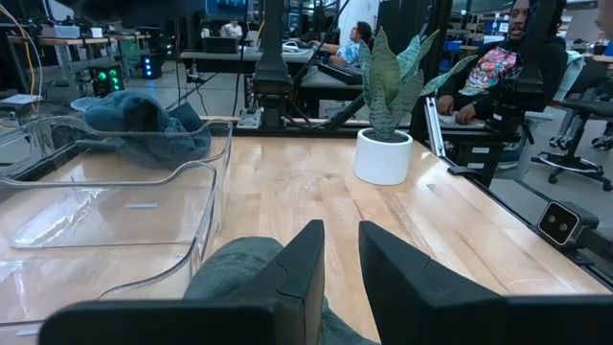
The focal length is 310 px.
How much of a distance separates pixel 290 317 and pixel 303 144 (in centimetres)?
67.7

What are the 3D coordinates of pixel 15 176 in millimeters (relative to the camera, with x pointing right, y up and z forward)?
(-442, -2, 462)

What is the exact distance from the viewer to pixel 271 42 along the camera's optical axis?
0.667 m

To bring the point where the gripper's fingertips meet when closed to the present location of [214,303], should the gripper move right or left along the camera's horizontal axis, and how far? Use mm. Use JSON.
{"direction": "left", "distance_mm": 21}

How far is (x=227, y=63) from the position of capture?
44.47 inches

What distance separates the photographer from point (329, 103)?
0.996 meters

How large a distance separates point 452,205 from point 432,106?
30.3 cm

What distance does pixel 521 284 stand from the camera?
0.336 meters

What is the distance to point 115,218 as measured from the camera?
39.7 cm

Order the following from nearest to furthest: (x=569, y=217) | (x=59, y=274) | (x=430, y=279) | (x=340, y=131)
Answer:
1. (x=430, y=279)
2. (x=59, y=274)
3. (x=569, y=217)
4. (x=340, y=131)

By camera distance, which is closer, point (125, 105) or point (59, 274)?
point (59, 274)

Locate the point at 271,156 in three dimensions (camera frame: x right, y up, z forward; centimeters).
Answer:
(-7.7, 3.8, 63.6)

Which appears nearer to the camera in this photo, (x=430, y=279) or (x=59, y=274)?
(x=430, y=279)

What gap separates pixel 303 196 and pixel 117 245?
0.255 meters

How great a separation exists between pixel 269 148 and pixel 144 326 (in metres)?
0.655

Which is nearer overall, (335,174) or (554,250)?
(554,250)

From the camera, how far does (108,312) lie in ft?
0.117

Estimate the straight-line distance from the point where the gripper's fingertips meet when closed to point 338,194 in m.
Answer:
0.399

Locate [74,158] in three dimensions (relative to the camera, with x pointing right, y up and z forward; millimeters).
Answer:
(-425, 30, 555)

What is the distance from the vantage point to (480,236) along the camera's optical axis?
417mm

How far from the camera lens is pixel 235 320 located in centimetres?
3.6

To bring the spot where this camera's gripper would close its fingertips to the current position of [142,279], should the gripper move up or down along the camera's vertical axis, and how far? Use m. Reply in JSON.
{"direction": "down", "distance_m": 0.085}

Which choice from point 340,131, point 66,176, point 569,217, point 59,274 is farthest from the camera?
point 340,131

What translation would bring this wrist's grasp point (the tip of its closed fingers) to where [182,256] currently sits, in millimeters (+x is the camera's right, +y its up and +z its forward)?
(-150, -70, 231)

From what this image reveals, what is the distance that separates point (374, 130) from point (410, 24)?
308mm

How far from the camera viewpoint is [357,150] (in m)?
0.568

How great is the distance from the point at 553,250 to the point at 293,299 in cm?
47.6
